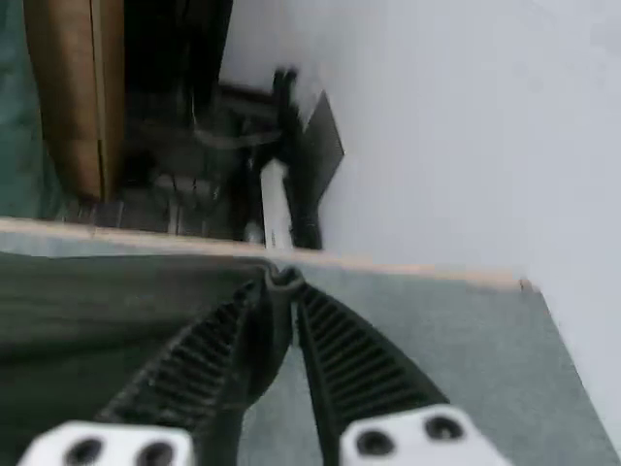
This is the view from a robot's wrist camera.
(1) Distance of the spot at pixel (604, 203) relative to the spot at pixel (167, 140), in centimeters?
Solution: 190.6 cm
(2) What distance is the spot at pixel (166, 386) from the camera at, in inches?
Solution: 3.4 in
